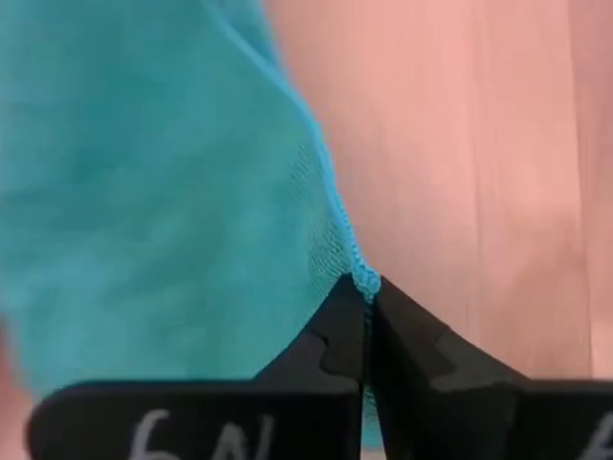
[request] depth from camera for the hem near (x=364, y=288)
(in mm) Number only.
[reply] 96
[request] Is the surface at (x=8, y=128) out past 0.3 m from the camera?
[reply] No
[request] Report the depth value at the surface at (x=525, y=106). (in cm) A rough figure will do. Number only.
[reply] 18
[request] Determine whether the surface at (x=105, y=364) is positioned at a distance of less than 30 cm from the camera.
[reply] Yes
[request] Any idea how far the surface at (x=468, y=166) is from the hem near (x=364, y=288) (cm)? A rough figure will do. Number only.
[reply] 11
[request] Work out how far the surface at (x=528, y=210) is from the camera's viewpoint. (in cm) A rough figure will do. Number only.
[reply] 18
